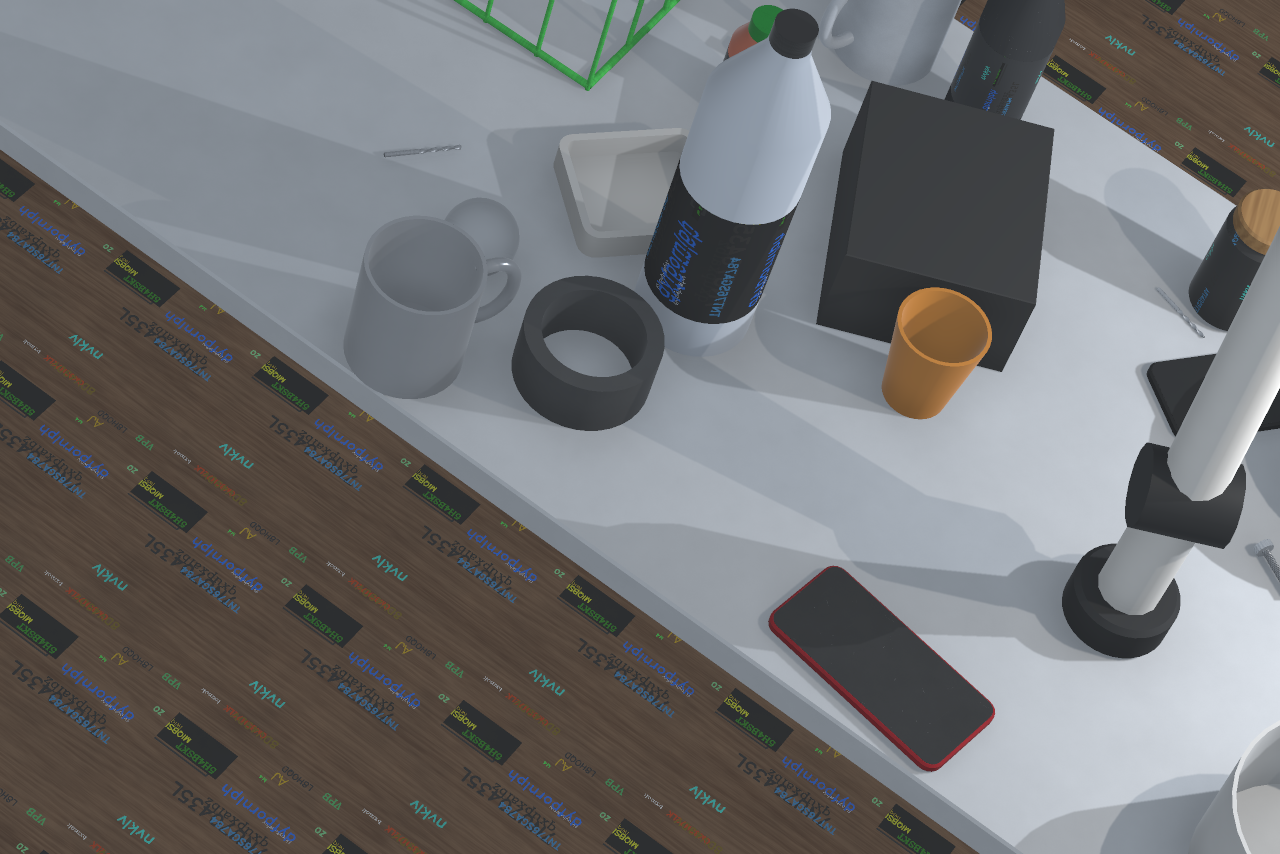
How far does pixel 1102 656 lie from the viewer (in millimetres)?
2410

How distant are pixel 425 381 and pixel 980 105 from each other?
19.94 inches

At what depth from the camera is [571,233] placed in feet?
8.293

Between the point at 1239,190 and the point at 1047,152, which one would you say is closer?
the point at 1047,152

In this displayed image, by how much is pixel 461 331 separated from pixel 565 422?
10.8 centimetres

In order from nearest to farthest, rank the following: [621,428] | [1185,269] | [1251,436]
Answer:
[1251,436]
[621,428]
[1185,269]

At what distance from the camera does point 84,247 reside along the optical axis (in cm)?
327.3

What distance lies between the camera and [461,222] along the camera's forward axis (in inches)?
96.32

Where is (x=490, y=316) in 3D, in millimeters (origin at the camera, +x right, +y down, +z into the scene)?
(-106, -78, 2435)

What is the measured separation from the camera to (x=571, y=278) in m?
2.441

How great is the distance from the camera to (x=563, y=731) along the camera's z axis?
3.078 m

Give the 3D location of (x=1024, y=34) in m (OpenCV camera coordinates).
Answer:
(0.284, -0.290, 2.544)

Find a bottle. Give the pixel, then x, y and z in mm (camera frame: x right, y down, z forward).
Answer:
(736,189), at (65, -161, 2335)

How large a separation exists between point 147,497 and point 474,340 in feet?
2.496

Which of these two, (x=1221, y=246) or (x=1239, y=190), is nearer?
(x=1221, y=246)

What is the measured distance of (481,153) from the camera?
8.377ft

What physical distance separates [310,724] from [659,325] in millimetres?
745

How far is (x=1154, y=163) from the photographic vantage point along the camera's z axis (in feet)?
8.838
